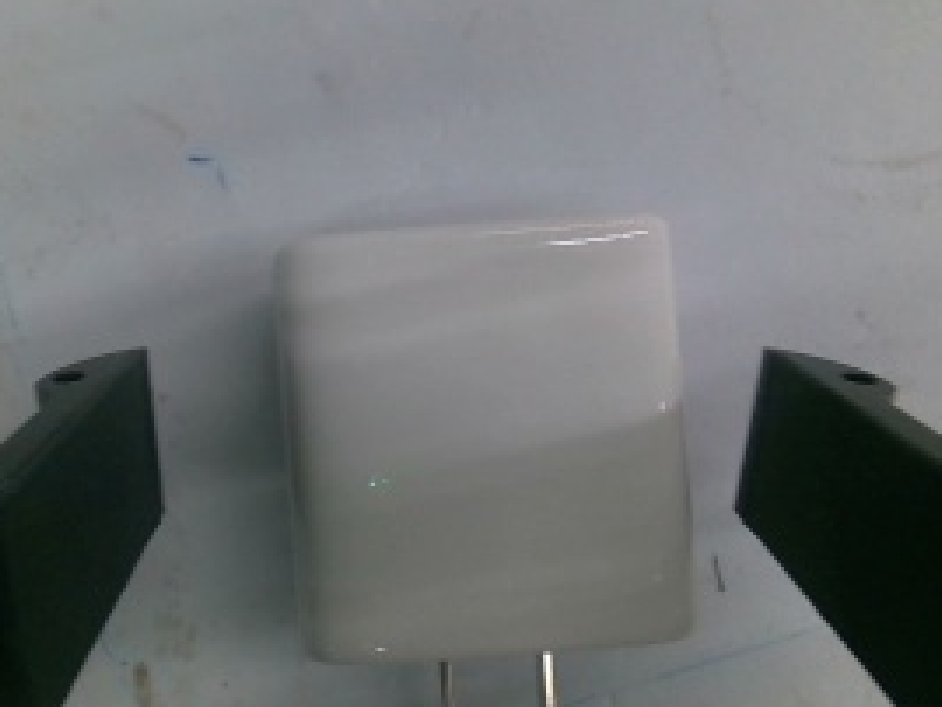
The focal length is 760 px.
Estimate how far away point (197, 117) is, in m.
0.11
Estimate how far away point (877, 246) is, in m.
0.11
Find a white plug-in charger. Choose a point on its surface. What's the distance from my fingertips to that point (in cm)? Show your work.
Where the fingertips would meet: at (446, 435), depth ~ 11.4 cm
White plug-in charger: at (481, 358), depth ~ 8.6 cm
Forward = object depth - fingertip depth = 8.6 - 11.4 = -2.8 cm
Right of the fingertips ~ 0.2 cm
Down from the fingertips ~ -1.0 cm
Distance = sqrt(forward**2 + right**2 + down**2) = sqrt((-2.8)**2 + 0.2**2 + (-1.0)**2) = 3.0 cm
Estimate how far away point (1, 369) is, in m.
0.11
